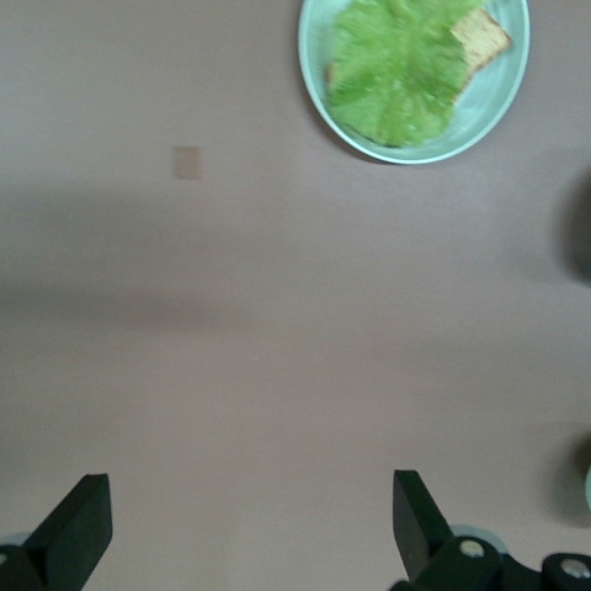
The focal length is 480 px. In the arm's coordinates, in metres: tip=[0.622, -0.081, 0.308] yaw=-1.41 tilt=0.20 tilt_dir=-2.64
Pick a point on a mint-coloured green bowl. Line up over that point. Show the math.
Mint-coloured green bowl: at (486, 99)
Spot straight below the gripper: (251, 275)
Error right in the image ≈ 0.218 m
Error up in the image ≈ 0.160 m
Image right, in the arm's axes = (cos(yaw), sin(yaw)) = (cos(-1.41), sin(-1.41)) = (0.160, -0.987)
Image up, in the arm's axes = (-sin(yaw), cos(yaw)) = (0.987, 0.160)
Move = error right × image right + error up × image up = 0.218 × (0.160, -0.987) + 0.160 × (0.987, 0.160) = (0.193, -0.190) m
Target = tip + move = (0.622, -0.081) + (0.193, -0.190) = (0.815, -0.271) m
Length of the move = √(0.193² + (-0.190)²) = 0.271 m
Lined up before moving (within 0.02 m)? 0.271 ≥ 0.02, so no
